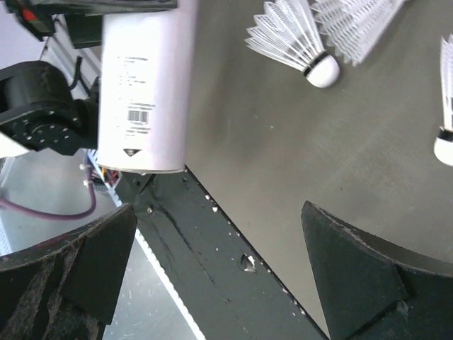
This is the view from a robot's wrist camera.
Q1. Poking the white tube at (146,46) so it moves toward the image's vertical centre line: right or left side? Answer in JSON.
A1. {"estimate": "left"}

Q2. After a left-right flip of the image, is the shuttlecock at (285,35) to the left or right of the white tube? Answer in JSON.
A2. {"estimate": "left"}

